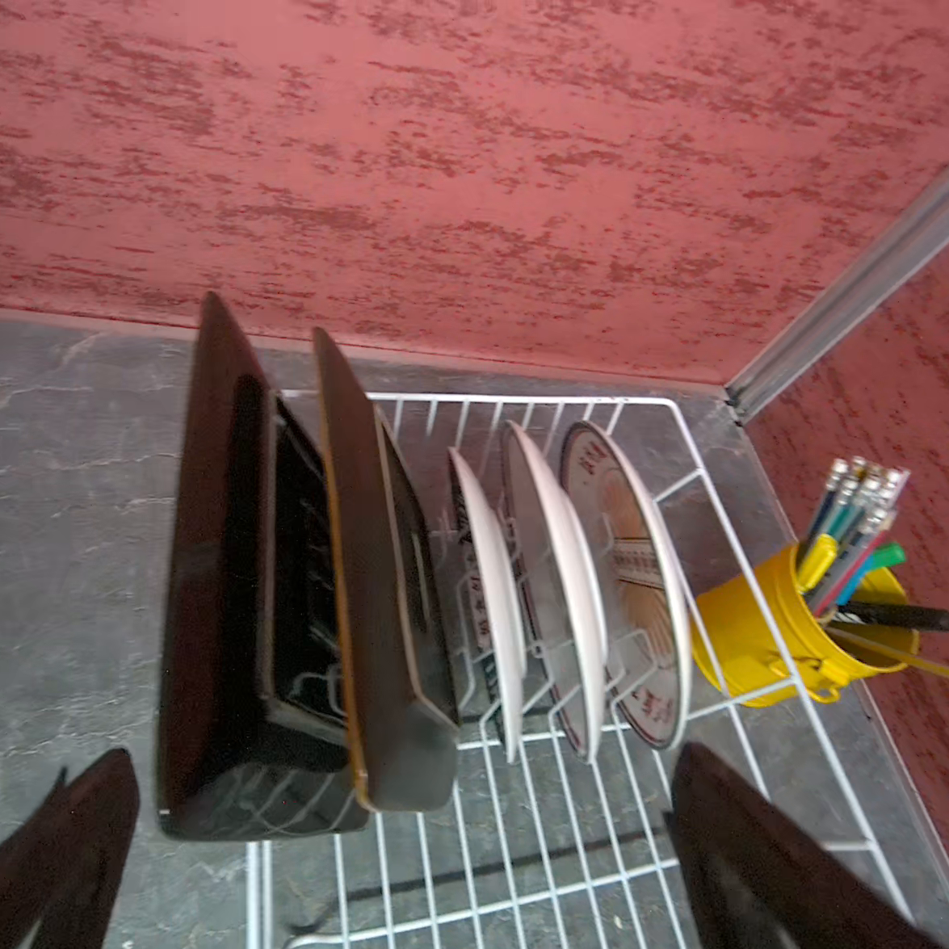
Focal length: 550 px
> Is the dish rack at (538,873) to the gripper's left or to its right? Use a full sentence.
With the gripper as reference, the dish rack at (538,873) sits to the right.
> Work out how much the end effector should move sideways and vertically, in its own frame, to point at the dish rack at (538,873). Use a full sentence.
To center the dish rack at (538,873) on the tool axis, the gripper moves 9.3 cm right and 28.6 cm down.
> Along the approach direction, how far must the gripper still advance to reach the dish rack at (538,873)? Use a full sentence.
Along the gripper's pointing direction, the dish rack at (538,873) lies ahead of the fingertips by 14.1 cm.
